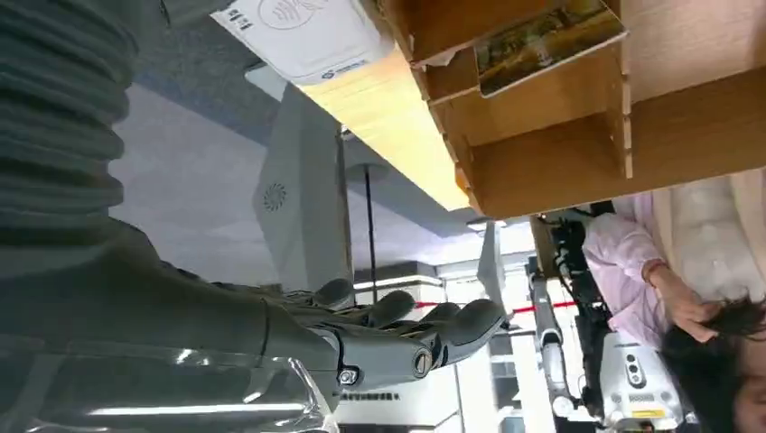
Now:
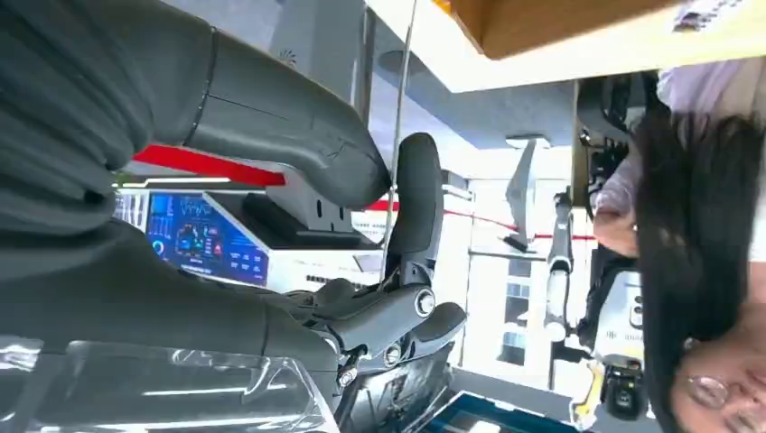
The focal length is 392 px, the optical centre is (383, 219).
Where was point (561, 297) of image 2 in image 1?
[559, 369]
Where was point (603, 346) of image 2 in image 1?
[613, 412]
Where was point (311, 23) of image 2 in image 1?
[297, 159]
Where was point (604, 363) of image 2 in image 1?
[619, 430]
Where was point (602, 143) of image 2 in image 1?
[558, 220]
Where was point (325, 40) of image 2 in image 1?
[310, 170]
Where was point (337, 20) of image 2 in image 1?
[317, 152]
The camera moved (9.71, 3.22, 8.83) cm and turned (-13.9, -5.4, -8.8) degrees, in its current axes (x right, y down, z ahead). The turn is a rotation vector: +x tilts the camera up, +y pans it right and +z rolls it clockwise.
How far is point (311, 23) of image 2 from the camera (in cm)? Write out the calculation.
In image 1: (297, 159)
Lens distortion: small
Corrected for the turn = (297, 159) rotated by (13.9, 5.4, 8.8) degrees = (349, 47)
Parallax in x = 349 - 311 = 38 px
Pixels from centre = 349 - 383 = -34 px
Depth = (focal length · move right - pixels from centre · move ahead) / parallax = (392 · 9.71 - (-34) · 8.83) / 38 = (3806.32 - (-300.22)) / 38 = 4106.54 / 38 = 108.1 cm
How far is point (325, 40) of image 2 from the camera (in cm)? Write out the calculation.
In image 1: (310, 170)
Lens distortion: small
Corrected for the turn = (310, 170) rotated by (13.9, 5.4, 8.8) degrees = (361, 61)
Parallax in x = 361 - 325 = 36 px
Pixels from centre = 361 - 383 = -22 px
Depth = (focal length · move right - pixels from centre · move ahead) / parallax = (392 · 9.71 - (-22) · 8.83) / 36 = (3806.32 - (-194.26)) / 36 = 4000.58 / 36 = 111.1 cm
